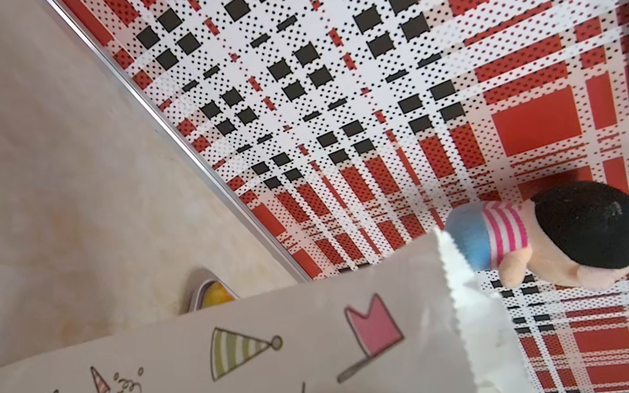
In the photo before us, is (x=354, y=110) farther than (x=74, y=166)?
Yes

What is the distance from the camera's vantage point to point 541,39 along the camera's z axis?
1.503 feet

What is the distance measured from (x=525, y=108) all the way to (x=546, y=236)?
12.7cm

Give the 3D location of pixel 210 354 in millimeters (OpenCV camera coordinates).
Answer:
(-36, 51, 141)

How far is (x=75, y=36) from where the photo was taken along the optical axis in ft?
1.290

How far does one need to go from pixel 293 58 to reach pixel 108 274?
0.945 feet

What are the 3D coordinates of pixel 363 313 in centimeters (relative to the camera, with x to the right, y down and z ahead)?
(1.2, 3.1, 12.6)

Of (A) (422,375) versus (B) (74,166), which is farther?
(B) (74,166)

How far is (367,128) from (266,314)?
1.390 feet

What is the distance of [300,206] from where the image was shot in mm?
641

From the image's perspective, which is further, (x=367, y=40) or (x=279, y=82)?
(x=279, y=82)

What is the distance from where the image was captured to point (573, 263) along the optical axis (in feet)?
1.615

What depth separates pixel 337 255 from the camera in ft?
2.360

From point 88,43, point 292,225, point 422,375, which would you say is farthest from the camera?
point 292,225

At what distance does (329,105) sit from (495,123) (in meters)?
0.180

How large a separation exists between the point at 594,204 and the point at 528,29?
0.179m

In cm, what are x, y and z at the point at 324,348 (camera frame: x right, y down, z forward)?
(0.2, 4.1, 12.5)

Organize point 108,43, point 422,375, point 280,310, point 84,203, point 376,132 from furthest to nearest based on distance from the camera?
1. point 376,132
2. point 108,43
3. point 84,203
4. point 280,310
5. point 422,375

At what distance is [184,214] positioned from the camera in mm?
455

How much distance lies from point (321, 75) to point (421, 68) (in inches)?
4.01

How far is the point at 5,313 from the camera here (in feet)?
0.801

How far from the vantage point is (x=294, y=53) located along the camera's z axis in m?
0.468

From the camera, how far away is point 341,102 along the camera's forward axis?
51.3 centimetres
